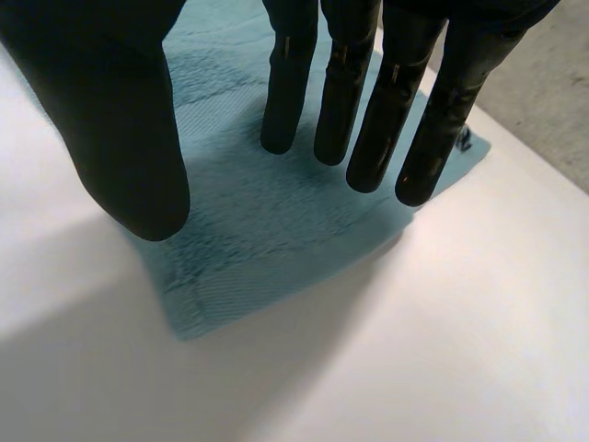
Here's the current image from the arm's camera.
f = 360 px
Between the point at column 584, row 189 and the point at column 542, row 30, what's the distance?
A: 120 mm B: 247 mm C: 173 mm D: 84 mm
B
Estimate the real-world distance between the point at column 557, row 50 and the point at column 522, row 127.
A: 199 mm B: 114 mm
B
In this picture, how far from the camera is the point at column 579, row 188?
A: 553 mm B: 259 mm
A
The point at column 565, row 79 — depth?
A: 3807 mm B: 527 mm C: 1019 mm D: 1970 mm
B
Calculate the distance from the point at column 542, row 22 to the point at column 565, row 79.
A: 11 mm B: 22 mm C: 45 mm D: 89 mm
D
